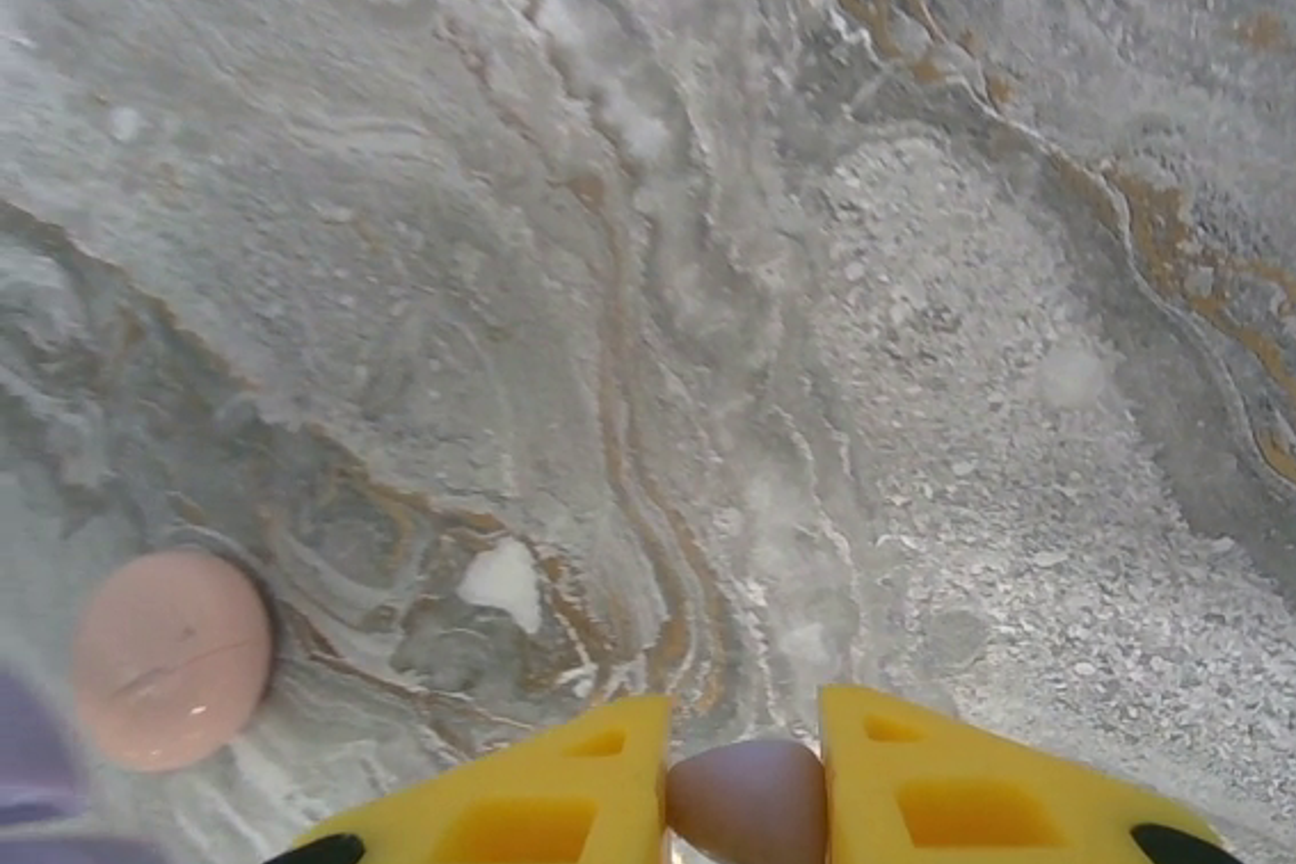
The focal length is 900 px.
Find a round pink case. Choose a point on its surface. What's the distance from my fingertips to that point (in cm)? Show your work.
Where the fingertips would meet: pixel (744, 734), depth ≈ 9.3 cm
Round pink case: pixel (168, 657), depth ≈ 19.7 cm
Ahead = object depth − fingertip depth = 19.7 − 9.3 = 10.4 cm
Right of the fingertips ≈ -12.7 cm
Down from the fingertips ≈ 2.3 cm
Total distance = √(ahead² + right² + down²) = √(10.4² + (-12.7)² + 2.3²) = 16.6 cm
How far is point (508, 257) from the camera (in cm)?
20.9
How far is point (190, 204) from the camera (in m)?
0.24
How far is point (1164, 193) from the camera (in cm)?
16.9
